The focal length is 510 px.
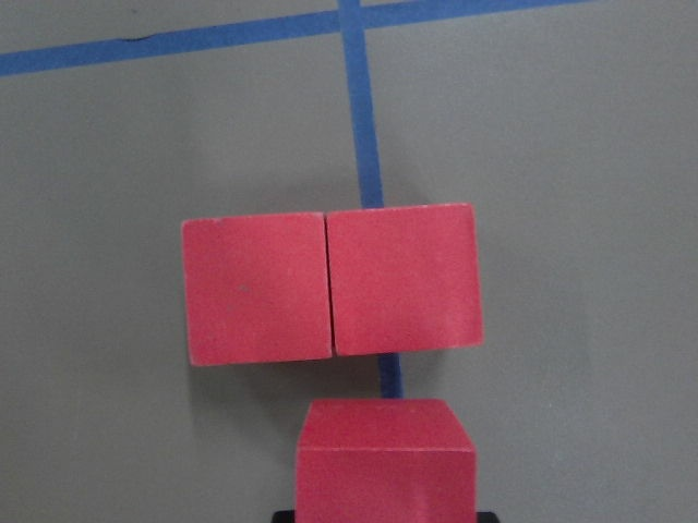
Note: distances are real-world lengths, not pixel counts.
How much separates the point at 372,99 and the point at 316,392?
130mm

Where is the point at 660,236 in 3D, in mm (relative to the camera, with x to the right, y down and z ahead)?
(134, -11, 217)

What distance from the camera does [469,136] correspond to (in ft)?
0.721

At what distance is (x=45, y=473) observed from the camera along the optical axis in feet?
0.735

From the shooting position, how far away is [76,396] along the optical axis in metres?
0.224

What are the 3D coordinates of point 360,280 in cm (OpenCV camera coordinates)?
(0.4, 0.6, 17.3)

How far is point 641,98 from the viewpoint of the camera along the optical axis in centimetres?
21.8

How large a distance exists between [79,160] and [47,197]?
0.072 ft

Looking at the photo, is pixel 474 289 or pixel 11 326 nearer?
pixel 474 289

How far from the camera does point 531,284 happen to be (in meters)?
0.219

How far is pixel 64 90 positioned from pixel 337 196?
0.131 m

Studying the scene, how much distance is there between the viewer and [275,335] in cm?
17.2

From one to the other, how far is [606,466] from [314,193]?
0.173m

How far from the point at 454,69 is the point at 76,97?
167mm

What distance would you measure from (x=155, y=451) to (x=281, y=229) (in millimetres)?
124

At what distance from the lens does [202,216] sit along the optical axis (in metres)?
0.223

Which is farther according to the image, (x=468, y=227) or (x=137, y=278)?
(x=137, y=278)

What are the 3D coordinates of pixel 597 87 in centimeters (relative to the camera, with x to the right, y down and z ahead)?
(10.7, -7.6, 21.8)

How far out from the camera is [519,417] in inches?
8.60

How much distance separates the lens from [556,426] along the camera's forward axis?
0.715 ft

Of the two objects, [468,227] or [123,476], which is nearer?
[468,227]
